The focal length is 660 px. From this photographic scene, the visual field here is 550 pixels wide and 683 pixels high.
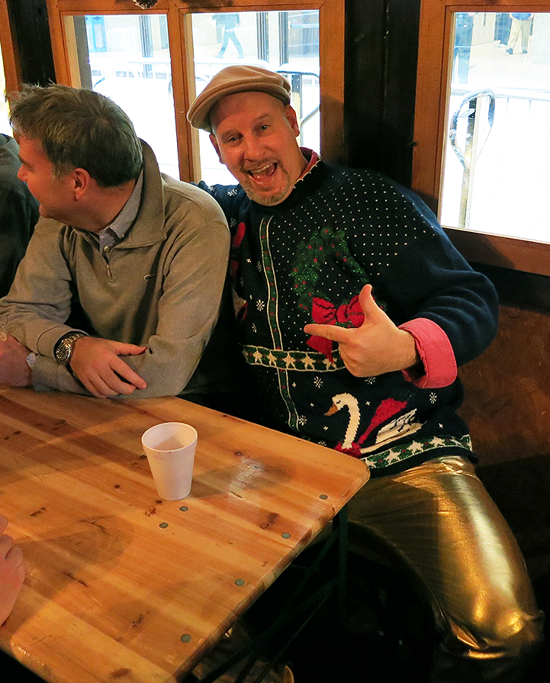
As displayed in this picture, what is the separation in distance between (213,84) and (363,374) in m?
0.82

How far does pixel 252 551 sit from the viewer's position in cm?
104

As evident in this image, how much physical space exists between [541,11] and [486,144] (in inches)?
14.0

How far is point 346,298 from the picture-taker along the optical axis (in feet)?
5.33

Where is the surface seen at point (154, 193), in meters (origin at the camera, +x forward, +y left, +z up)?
(1.71, 0.31, 0.38)

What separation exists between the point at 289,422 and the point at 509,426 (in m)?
0.63

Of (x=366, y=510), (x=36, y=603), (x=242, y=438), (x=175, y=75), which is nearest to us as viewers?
(x=36, y=603)

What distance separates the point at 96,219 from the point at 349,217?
0.65 metres

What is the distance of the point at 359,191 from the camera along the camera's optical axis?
64.2 inches

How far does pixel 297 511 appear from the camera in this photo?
1.13 m

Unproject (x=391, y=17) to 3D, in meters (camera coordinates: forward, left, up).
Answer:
(1.69, -0.30, 0.83)

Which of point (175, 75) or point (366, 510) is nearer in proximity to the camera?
point (366, 510)

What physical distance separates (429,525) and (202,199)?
0.99m

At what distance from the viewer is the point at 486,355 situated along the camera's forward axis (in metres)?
1.84

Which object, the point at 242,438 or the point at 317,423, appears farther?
the point at 317,423

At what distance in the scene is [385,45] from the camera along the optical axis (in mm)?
1727

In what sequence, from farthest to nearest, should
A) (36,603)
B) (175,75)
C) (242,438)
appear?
(175,75), (242,438), (36,603)

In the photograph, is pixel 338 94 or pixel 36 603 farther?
pixel 338 94

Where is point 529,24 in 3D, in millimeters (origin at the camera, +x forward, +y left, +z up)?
(1544, -594, 738)

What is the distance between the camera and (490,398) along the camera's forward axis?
1866 mm

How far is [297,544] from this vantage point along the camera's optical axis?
3.46ft

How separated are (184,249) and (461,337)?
0.70 m

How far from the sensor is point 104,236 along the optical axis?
1.74 m
